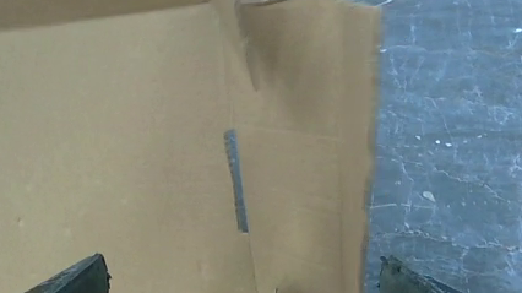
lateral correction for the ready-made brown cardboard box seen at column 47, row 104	left
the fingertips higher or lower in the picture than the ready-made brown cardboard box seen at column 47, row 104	lower
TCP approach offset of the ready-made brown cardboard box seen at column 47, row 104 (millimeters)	121
